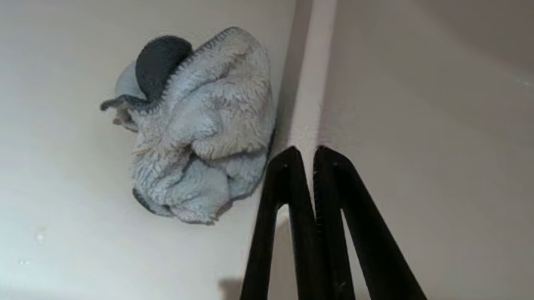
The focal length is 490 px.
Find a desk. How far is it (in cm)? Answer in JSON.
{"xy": [31, 22], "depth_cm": 33.5}
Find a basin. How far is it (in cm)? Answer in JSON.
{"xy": [461, 96], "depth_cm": 42.0}
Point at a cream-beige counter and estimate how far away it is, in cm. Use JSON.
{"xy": [31, 133], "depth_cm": 30.4}
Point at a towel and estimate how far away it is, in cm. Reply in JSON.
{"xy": [200, 127], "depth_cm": 24.6}
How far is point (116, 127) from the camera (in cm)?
31.5
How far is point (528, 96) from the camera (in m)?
0.438
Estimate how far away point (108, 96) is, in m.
0.323
